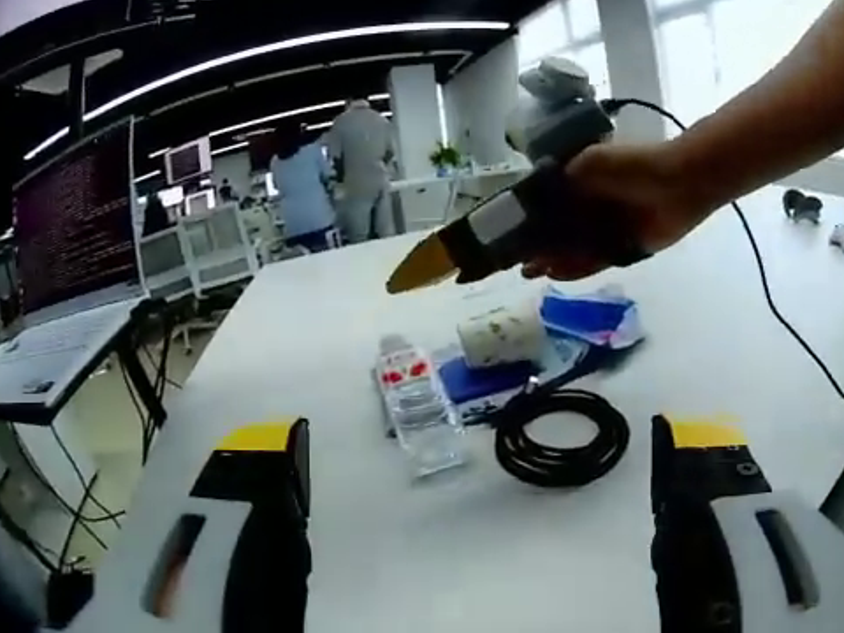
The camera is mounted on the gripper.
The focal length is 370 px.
1. Actual length of the white roll located at <502, 336>, please. I need it in centimeters.
8.4
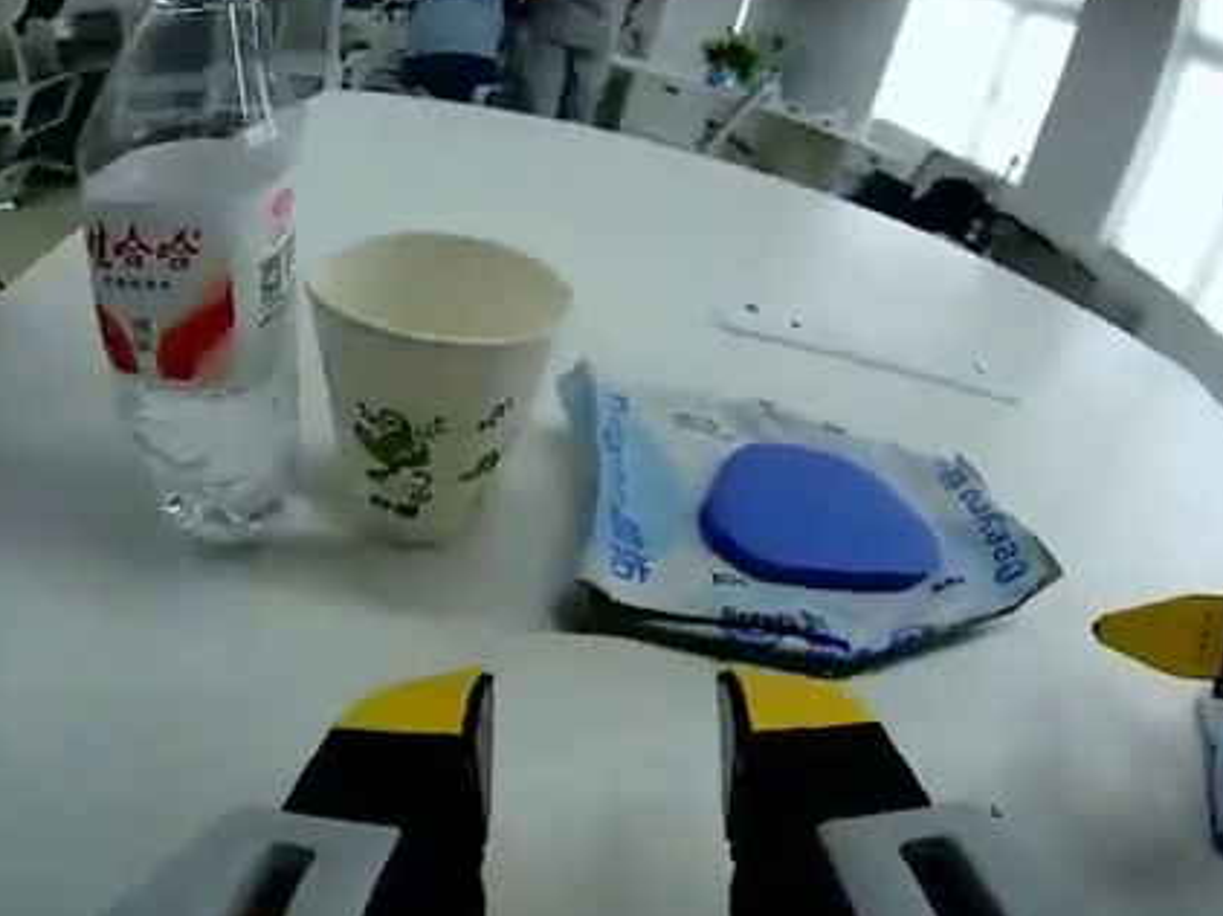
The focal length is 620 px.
2. Actual length of the paper cup located at <479, 302>, please. I need it in centimeters.
8.6
